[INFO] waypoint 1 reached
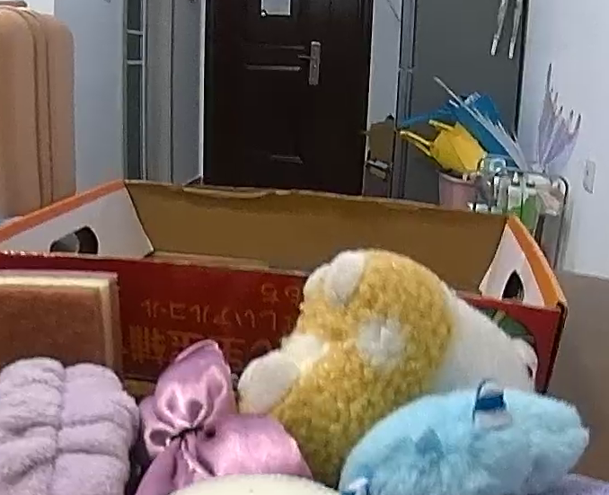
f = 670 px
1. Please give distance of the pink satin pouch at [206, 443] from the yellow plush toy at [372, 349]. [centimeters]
7.1
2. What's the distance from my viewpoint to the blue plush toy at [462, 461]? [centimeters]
18.4
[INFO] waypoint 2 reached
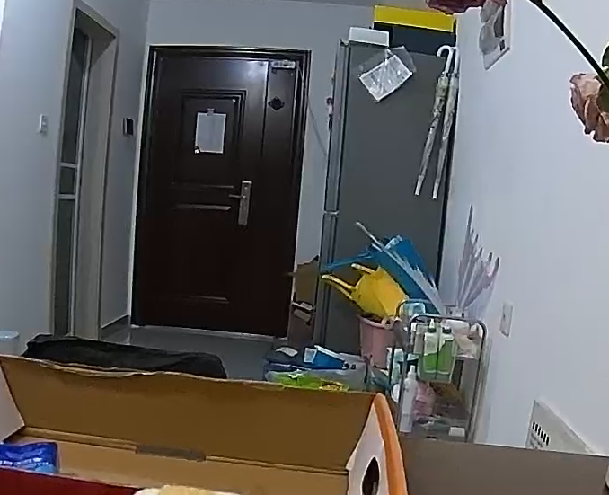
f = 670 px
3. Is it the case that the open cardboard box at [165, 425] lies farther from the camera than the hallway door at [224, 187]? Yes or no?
No.
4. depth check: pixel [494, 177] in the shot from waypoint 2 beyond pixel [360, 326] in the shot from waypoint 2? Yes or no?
No.
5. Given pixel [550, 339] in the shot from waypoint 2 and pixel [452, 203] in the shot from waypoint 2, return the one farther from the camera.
pixel [452, 203] in the shot from waypoint 2
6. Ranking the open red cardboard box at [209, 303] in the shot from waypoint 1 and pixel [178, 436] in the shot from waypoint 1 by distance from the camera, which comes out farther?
open red cardboard box at [209, 303] in the shot from waypoint 1
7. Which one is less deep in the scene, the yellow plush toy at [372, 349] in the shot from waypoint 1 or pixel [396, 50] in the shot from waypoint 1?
yellow plush toy at [372, 349] in the shot from waypoint 1
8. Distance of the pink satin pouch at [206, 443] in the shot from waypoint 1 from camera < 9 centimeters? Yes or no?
No.
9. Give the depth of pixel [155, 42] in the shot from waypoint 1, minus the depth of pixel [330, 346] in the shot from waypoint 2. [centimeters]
76.9
